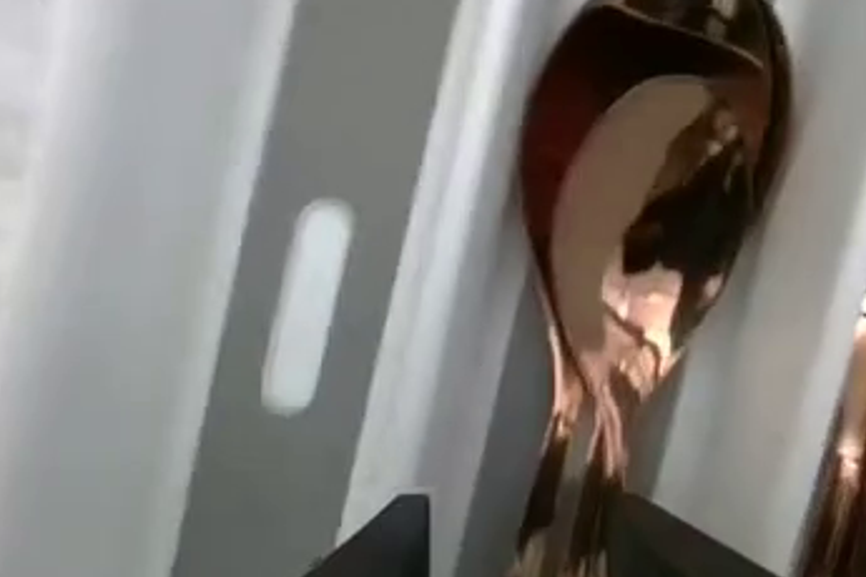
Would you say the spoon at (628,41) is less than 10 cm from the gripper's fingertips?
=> yes
